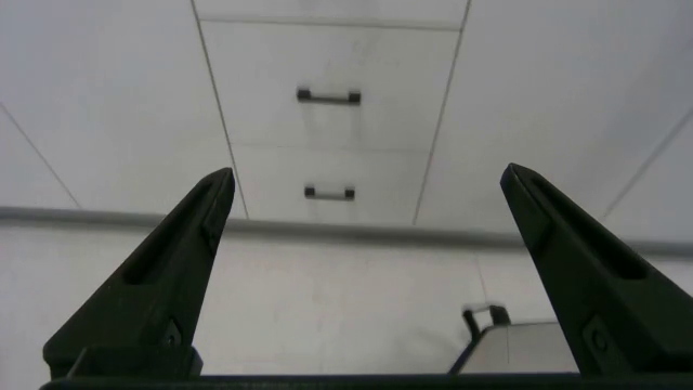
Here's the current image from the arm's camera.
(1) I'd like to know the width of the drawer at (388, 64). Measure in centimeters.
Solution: 20.4 cm or so.
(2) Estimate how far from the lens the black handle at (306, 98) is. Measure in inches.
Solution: Somewhere near 22.3 in.
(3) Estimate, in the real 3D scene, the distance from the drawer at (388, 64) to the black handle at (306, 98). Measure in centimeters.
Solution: 13.8 cm or so.
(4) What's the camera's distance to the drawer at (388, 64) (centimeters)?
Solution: Its depth is about 53.3 cm.
